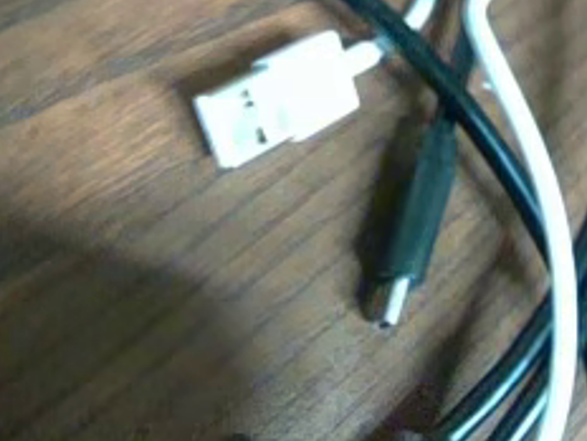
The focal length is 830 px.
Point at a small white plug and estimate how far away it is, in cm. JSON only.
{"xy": [292, 100], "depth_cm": 13.7}
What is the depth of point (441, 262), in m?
0.141
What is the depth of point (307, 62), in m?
0.139
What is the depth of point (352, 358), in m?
0.131
